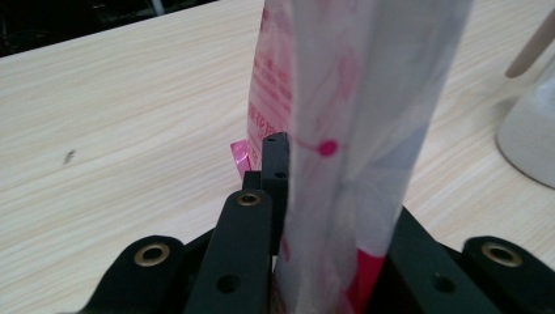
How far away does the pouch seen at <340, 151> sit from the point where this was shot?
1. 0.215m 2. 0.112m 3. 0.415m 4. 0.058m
4
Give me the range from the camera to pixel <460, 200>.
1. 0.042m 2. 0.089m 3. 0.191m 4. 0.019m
3
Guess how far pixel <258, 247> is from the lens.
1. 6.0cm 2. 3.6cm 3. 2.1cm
1
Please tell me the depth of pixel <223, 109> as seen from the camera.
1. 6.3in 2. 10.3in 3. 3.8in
2
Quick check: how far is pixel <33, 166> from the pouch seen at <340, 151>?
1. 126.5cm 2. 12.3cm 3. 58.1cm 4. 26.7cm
4
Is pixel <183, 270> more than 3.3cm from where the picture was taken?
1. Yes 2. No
1
